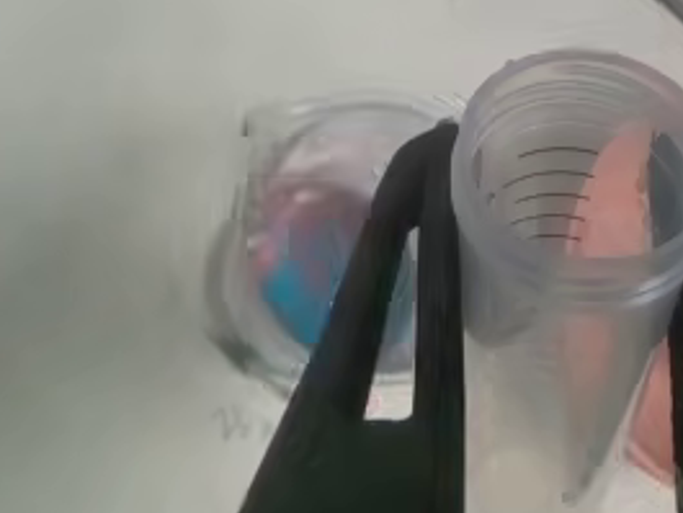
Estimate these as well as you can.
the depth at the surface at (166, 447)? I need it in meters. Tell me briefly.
0.306 meters.
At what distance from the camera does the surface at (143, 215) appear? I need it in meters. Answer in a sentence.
I'd estimate 0.317 meters.
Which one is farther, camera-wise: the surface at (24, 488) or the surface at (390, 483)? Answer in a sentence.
I'd go with the surface at (24, 488).
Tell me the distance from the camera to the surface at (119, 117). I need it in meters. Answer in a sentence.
It's 0.321 meters away.
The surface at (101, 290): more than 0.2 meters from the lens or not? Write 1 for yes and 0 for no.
1
